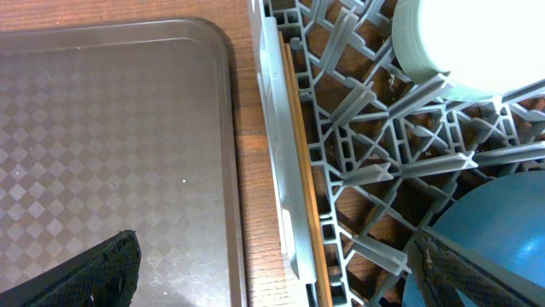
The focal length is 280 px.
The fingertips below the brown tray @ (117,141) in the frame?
Yes.
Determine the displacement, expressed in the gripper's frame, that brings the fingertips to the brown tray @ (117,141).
Left 14.5cm / down 2.8cm / forward 16.8cm.
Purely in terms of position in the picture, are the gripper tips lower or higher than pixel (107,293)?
Higher.
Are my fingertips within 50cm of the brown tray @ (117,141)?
Yes.
